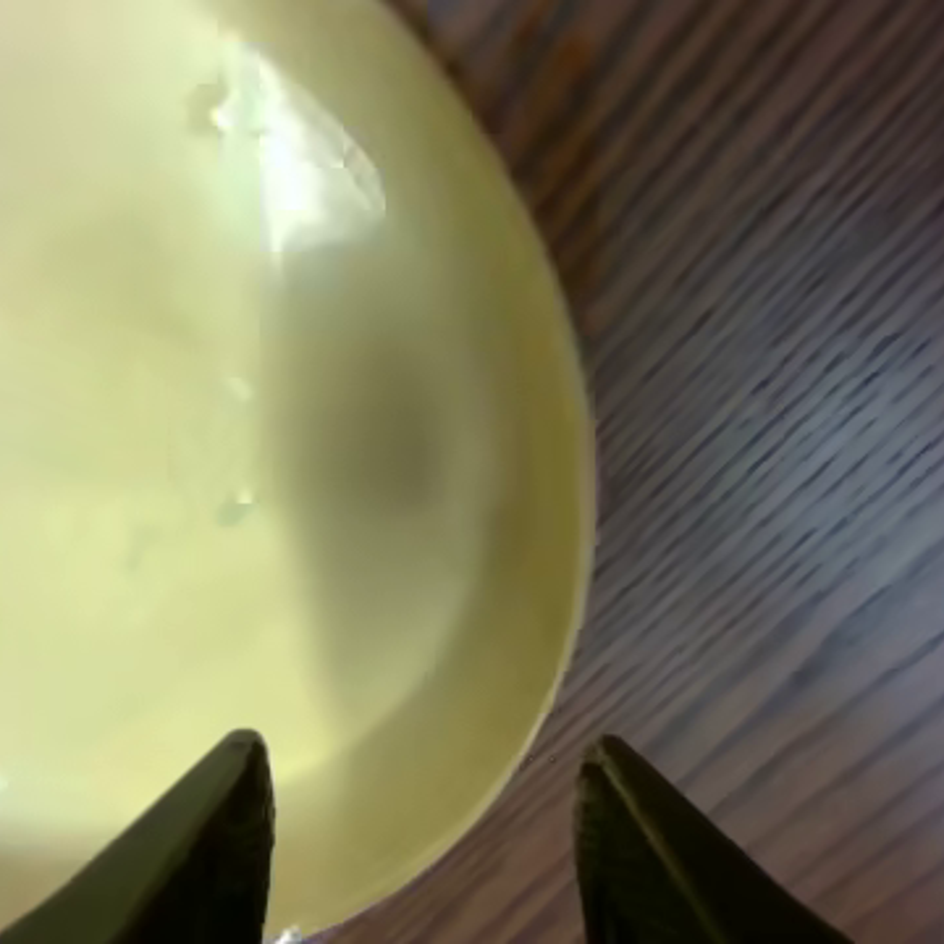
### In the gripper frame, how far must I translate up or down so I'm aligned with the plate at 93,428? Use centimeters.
2.3 cm up

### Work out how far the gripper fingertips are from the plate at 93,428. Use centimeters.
7.2 cm

